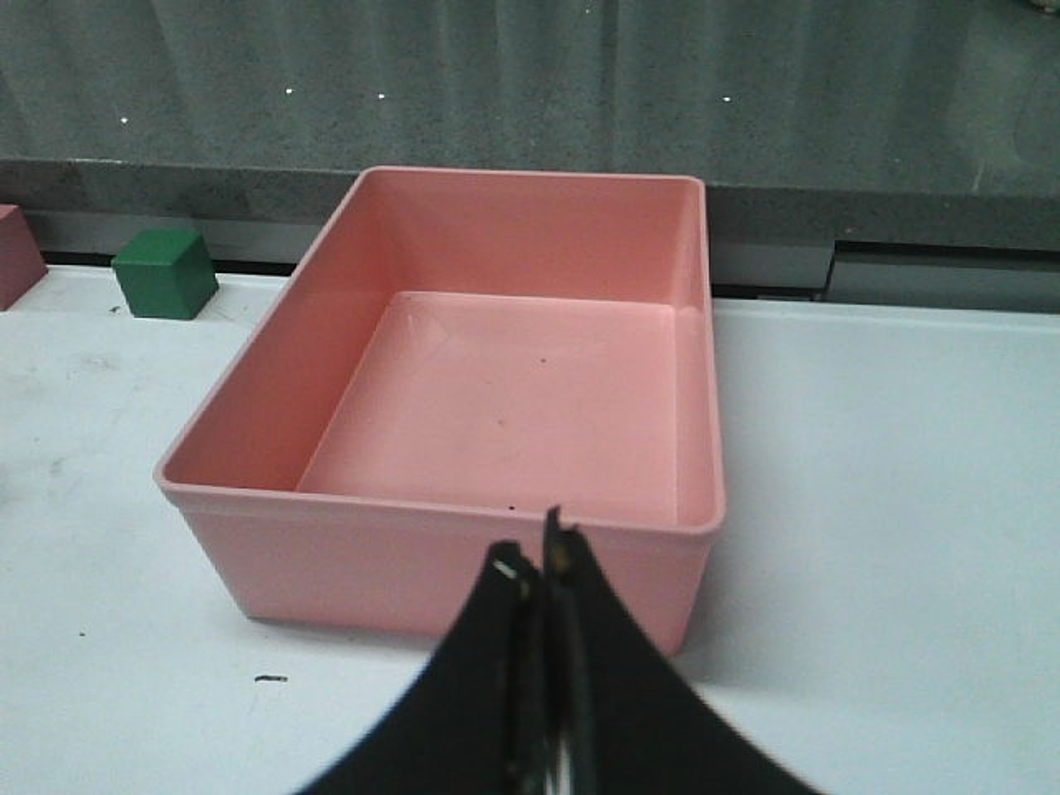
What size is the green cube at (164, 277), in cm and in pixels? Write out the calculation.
Real size ≈ 6.8 cm
Endpoints: (164, 229), (164, 318)
Size in the image = 318 − 229 = 89 px
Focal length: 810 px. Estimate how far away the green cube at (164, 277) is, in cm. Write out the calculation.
Depth = focal length × real size / size in the image = 810 × 6.8 / 89 = 61.9 cm
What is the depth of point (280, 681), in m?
0.387
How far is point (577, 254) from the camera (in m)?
0.595
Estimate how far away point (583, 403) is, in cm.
52.8
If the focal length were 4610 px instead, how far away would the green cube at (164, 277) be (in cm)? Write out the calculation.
Depth = focal length × real size / size in the image = 4610 × 6.8 / 89 = 352.2 cm
